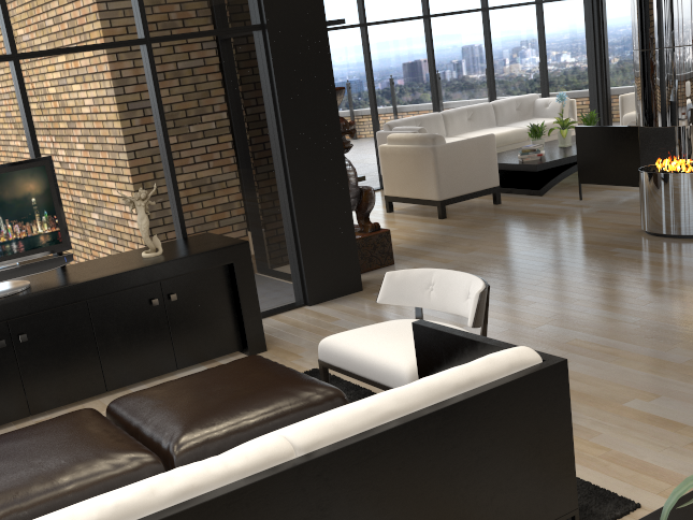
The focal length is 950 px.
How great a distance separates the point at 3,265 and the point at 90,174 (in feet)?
3.13

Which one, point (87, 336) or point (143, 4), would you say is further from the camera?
point (143, 4)

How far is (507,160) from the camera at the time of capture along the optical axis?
1073 centimetres

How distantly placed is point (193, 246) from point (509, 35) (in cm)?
833

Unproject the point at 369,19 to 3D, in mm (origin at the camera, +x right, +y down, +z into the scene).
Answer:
(280, -2947, 11919)

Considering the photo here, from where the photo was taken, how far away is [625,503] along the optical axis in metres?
3.58

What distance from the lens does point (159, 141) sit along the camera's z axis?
254 inches

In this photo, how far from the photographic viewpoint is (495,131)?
12145 mm

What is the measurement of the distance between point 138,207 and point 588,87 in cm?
977

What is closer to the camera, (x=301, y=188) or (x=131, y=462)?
(x=131, y=462)

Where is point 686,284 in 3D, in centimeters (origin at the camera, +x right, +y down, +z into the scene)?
(228, 16, 636)

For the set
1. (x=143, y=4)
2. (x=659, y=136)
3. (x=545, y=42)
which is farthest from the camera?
(x=545, y=42)

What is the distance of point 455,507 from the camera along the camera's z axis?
2.94m

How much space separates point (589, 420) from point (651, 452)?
0.45m

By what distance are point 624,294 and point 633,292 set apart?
0.22 feet

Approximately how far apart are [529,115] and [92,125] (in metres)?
8.02

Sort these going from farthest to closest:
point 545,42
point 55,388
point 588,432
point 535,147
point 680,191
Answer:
point 545,42, point 535,147, point 680,191, point 55,388, point 588,432

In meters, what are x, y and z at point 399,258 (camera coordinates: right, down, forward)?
(0.46, -0.01, 8.28)

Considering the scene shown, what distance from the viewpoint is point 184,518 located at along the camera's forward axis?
7.97 ft

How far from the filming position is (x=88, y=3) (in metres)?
6.11

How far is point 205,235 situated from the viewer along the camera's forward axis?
6.40 meters

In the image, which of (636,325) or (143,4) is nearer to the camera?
(636,325)

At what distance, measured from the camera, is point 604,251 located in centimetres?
752
